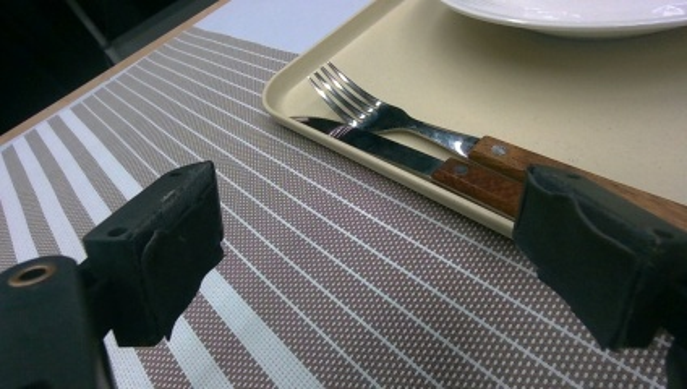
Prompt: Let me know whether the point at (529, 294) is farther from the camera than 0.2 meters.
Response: no

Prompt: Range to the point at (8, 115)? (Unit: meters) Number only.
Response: 1.288

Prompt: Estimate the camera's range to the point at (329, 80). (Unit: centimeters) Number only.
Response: 21.7

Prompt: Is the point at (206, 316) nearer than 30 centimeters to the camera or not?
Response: yes

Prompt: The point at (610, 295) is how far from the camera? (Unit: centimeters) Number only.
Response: 6.8

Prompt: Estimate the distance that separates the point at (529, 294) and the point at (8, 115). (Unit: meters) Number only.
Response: 1.776

